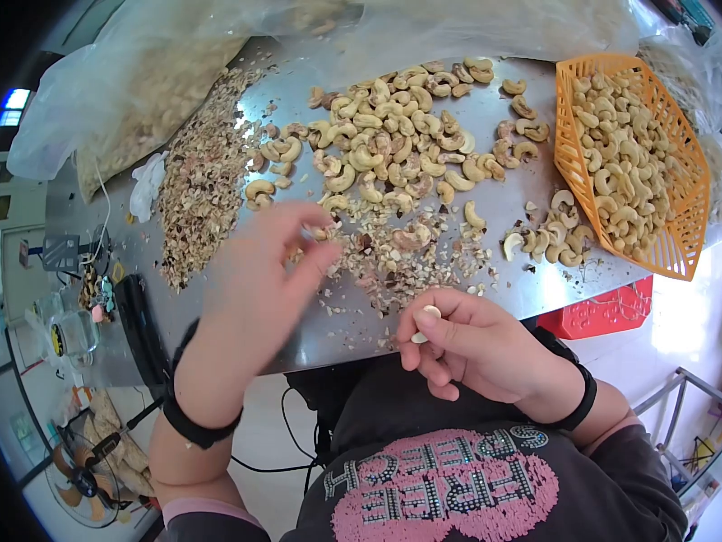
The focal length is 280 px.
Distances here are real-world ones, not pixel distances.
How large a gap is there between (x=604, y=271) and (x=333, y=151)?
0.970 ft

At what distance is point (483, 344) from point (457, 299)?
0.126ft

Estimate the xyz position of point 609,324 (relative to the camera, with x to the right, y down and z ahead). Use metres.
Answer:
(0.505, 0.103, 0.391)

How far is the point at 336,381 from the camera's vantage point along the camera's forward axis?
39.0 cm

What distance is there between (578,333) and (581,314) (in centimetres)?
4.2

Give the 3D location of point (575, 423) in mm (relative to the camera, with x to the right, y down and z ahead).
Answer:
(184, 133, 161)

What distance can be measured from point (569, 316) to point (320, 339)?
17.89 inches

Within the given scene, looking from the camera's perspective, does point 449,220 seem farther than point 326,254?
Yes

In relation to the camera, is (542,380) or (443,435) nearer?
(542,380)

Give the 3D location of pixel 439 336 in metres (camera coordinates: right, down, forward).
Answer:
(0.049, 0.042, 0.168)

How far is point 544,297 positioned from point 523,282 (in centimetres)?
2.8

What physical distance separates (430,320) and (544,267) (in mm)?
136

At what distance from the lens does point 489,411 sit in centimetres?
23.3

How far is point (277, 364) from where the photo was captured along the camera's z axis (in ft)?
0.890

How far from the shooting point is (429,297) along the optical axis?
0.621ft

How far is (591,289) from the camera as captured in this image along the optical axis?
20.7 centimetres

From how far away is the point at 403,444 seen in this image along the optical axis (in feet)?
0.694

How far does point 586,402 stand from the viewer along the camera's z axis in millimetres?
159

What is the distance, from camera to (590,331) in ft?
1.326

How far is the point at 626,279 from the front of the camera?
197mm
